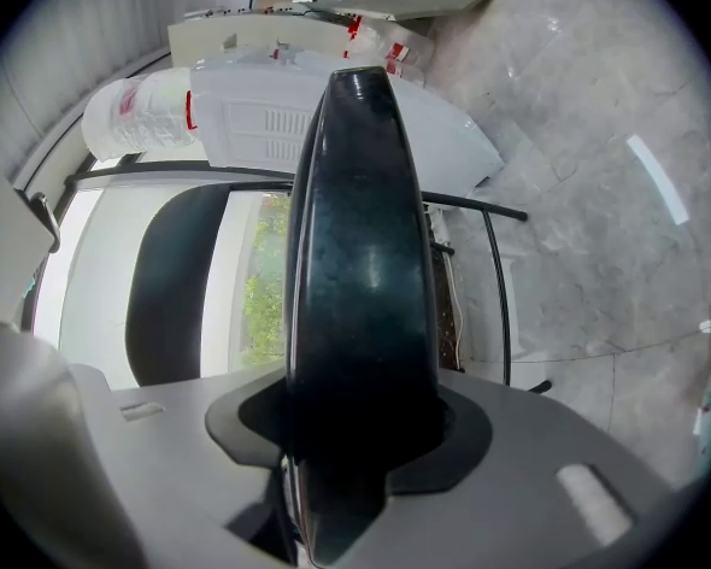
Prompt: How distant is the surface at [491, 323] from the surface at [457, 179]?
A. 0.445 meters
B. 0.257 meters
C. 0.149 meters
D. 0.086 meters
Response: A

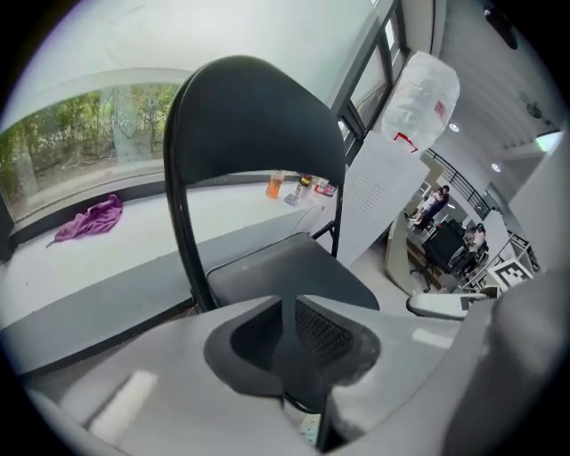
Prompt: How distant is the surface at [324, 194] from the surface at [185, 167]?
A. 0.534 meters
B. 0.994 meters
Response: B

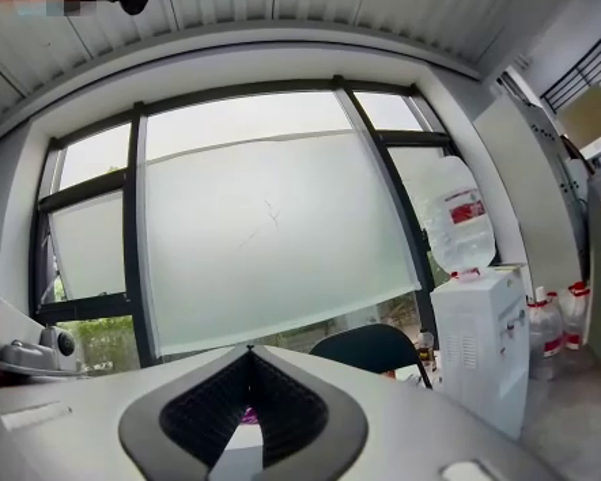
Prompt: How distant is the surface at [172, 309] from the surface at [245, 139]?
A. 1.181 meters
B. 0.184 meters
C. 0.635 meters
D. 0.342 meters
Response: A

